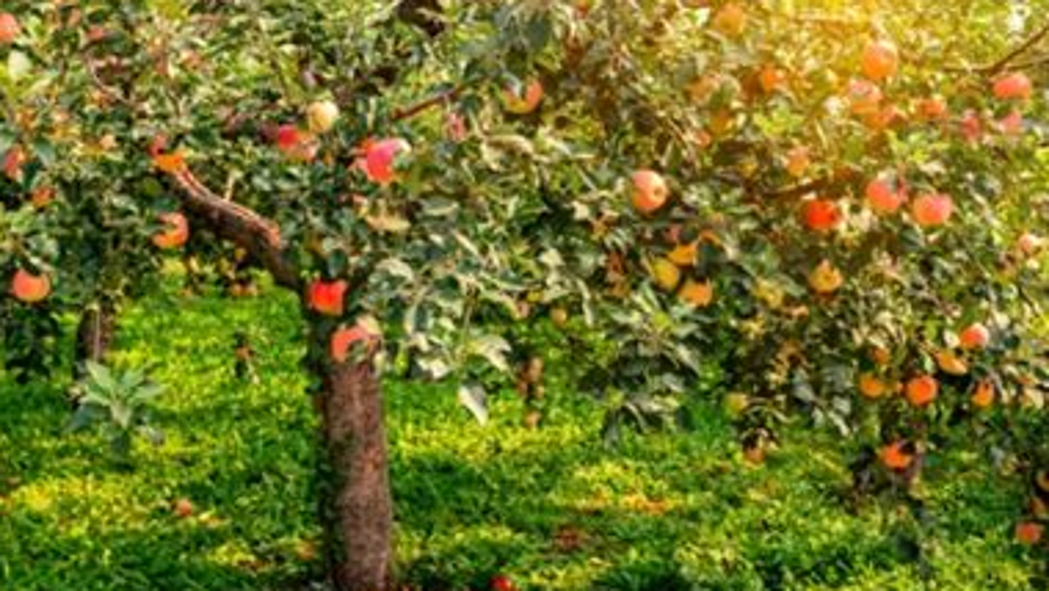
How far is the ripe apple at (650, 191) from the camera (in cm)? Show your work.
Edge pixels: (650, 169), (650, 213)
Actual span ≈ 14.6 cm
Span in the image = 213 − 169 = 44 px
Focal length ≈ 1200 px
Depth = focal length × actual span / span in the image = 1200 × 14.6 / 44 = 398.2 cm
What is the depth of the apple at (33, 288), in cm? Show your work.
Edge pixels: (9, 286), (51, 286)
Actual span ≈ 14.0 cm
Span in the image = 51 − 9 = 42 px
Depth = focal length × actual span / span in the image = 1200 × 14.0 / 42 = 400.0 cm
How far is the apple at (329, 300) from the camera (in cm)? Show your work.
Edge pixels: (306, 297), (345, 297)
Actual span ≈ 13.5 cm
Span in the image = 345 − 306 = 39 px
Depth = focal length × actual span / span in the image = 1200 × 13.5 / 39 = 415.4 cm
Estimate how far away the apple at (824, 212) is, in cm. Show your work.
Edge pixels: (803, 215), (841, 215)
Actual span ≈ 13.5 cm
Span in the image = 841 − 803 = 38 px
Depth = focal length × actual span / span in the image = 1200 × 13.5 / 38 = 426.3 cm
